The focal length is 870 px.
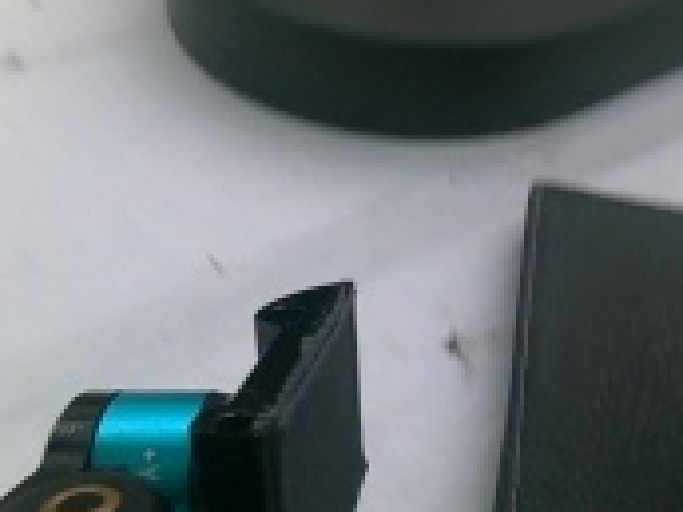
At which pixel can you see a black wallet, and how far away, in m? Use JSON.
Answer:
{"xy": [681, 402], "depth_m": 0.156}

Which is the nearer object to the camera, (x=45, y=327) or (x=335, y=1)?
(x=45, y=327)

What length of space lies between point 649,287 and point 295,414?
0.124 metres

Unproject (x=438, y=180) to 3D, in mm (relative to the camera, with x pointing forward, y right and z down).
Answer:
(227, 26, -19)

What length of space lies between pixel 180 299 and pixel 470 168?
3.31 inches

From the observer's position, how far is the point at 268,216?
0.217 metres

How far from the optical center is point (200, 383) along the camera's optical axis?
0.180 meters

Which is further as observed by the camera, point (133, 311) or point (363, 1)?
point (363, 1)

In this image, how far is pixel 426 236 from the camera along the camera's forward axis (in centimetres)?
21.1

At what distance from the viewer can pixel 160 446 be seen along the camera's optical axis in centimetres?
8.0

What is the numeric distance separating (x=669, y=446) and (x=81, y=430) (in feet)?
0.352

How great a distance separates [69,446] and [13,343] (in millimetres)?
114

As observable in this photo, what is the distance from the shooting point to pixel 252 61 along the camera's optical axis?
24.1 centimetres

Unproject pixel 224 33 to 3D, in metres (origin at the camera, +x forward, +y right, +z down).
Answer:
(0.242, -0.029, -0.058)

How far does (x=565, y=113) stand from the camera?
0.244 metres

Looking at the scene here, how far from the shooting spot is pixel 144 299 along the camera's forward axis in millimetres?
196

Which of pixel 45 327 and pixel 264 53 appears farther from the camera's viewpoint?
pixel 264 53

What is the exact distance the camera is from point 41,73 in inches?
10.26
